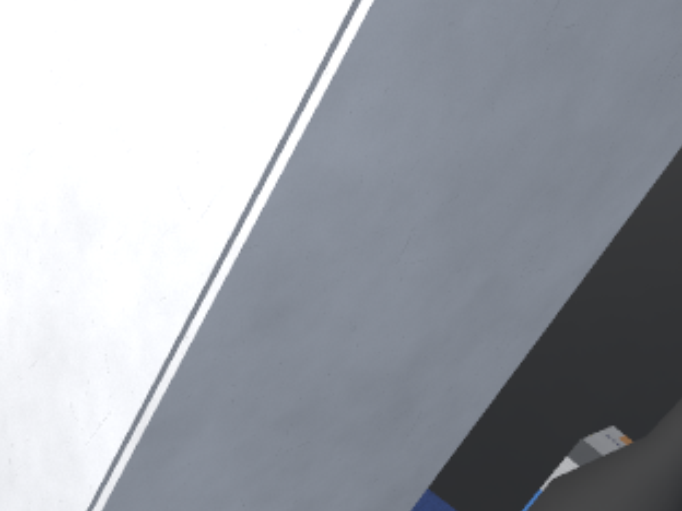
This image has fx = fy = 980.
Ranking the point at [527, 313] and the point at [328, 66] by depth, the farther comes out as the point at [527, 313].
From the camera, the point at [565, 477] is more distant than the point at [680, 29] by six inches.
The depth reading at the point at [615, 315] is thirty-eight inches.
